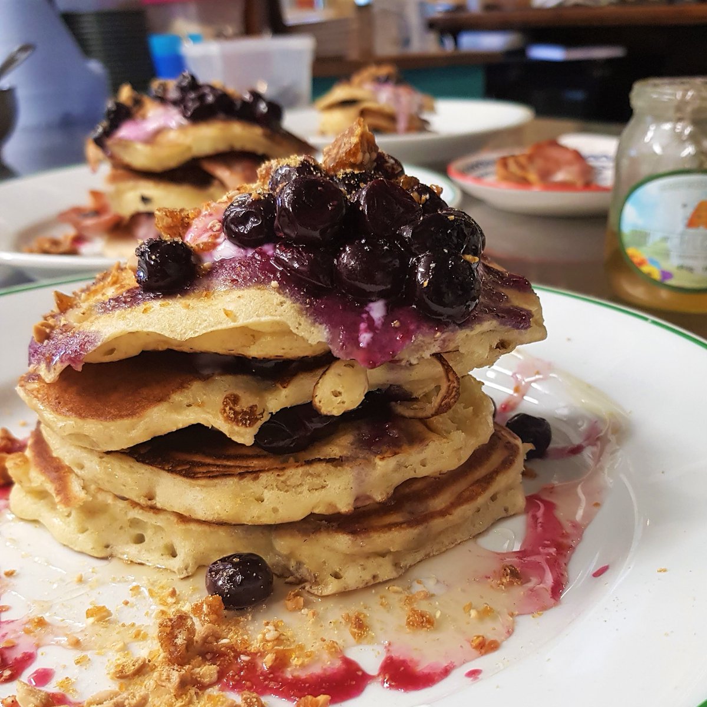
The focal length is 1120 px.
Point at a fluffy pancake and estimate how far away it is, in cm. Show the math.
Position in the image: (266, 324)
Endpoints: (36, 324), (542, 324)
Apparent size = 542 - 36 = 506 px
Actual size ≈ 10.5 cm
Depth = focal length · actual size / apparent size = 1120 · 10.5 / 506 = 23.2 cm
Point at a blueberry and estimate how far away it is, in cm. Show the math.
Position in the image: (294, 429)
Endpoints: (254, 440), (338, 417)
Apparent size = √((338 - 254)² + (440 - 417)²) = 87 px
Actual size ≈ 1.9 cm
Depth = focal length · actual size / apparent size = 1120 · 1.9 / 87 = 24.5 cm
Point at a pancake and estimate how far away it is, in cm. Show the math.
Position in the image: (281, 544)
Endpoints: (13, 512), (522, 508)
Apparent size = √((522 - 13)² + (512 - 508)²) = 509 px
Actual size ≈ 11.4 cm
Depth = focal length · actual size / apparent size = 1120 · 11.4 / 509 = 25.1 cm
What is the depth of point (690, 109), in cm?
33.4
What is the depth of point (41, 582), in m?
0.24
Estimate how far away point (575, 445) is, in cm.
28.0
